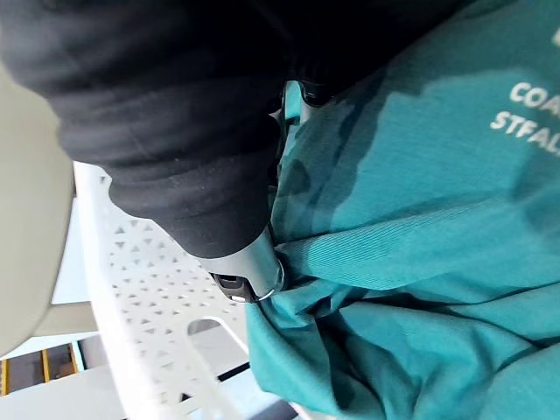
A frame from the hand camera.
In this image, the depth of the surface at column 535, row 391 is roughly 71 mm.
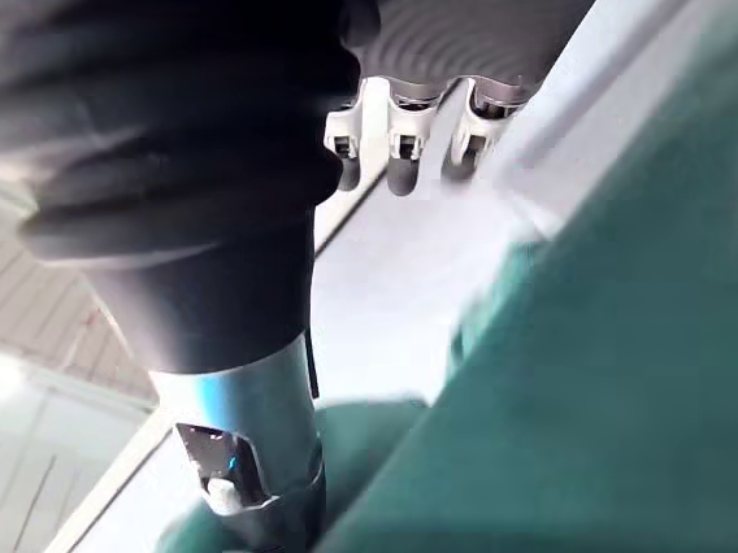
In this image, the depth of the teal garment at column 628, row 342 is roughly 108 mm.
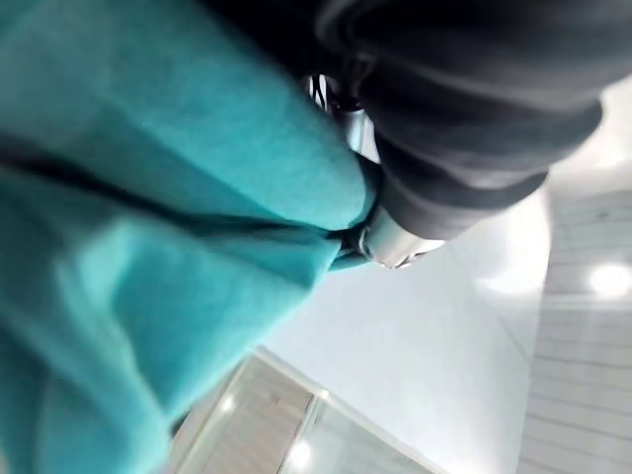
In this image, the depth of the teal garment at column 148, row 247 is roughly 68 mm.
